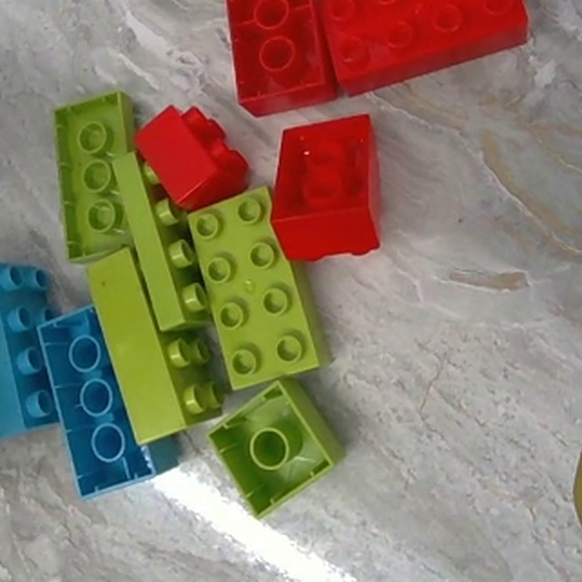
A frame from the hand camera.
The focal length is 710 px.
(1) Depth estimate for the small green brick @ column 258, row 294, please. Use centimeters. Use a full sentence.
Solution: The small green brick @ column 258, row 294 sits 23.9 cm from the camera.
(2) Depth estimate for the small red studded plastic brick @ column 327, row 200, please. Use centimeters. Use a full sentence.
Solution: The small red studded plastic brick @ column 327, row 200 sits 22.8 cm from the camera.
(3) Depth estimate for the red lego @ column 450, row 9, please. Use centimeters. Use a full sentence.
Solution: The red lego @ column 450, row 9 sits 23.1 cm from the camera.
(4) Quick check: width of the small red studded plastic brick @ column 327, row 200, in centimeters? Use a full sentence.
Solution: For the small red studded plastic brick @ column 327, row 200, the width is 3.3 cm.
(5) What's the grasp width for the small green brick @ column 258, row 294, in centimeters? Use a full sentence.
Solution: The estimated width of the small green brick @ column 258, row 294 is 3.3 cm.
